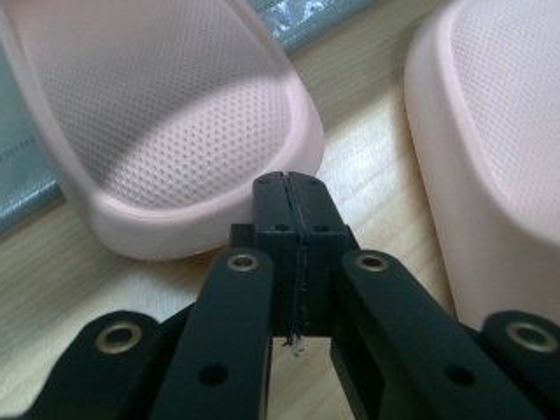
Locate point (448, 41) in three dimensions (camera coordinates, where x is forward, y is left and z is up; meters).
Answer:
(0.146, -0.063, 0.064)

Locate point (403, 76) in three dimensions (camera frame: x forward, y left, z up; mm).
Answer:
(174, -55, 60)

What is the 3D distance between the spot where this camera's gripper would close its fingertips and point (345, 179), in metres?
0.048

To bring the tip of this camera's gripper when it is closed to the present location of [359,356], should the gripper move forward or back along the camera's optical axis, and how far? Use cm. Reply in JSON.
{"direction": "back", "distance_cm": 3.9}

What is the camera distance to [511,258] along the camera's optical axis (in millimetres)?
109

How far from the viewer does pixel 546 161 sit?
12.9 cm

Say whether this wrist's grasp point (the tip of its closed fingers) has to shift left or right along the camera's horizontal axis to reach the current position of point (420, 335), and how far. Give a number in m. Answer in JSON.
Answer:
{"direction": "right", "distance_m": 0.017}

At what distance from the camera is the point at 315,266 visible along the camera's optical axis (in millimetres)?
82

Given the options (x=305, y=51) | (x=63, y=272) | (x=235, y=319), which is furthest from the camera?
(x=305, y=51)

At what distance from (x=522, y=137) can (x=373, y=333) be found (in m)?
0.105

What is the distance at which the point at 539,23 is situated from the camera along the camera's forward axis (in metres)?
0.148

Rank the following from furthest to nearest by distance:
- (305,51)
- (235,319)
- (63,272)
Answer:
(305,51) → (63,272) → (235,319)

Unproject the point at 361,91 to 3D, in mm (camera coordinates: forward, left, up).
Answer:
(169, -35, 52)

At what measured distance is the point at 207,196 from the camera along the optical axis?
0.110 metres

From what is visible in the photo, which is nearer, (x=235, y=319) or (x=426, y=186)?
(x=235, y=319)

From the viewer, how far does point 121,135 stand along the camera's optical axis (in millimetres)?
114

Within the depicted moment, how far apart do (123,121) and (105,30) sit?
40mm

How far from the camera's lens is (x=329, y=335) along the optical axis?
0.084 metres

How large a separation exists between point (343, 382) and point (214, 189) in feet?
0.197

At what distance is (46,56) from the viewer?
12.4 cm

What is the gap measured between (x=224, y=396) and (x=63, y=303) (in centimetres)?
10.8

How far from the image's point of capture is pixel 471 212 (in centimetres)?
12.5

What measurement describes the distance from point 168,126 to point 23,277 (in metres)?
0.078

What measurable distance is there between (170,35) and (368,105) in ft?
0.281

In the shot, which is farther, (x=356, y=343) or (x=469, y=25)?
(x=469, y=25)

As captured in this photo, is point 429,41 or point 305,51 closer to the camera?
point 429,41

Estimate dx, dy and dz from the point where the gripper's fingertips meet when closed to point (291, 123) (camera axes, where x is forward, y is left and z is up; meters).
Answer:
(0.002, 0.001, 0.028)
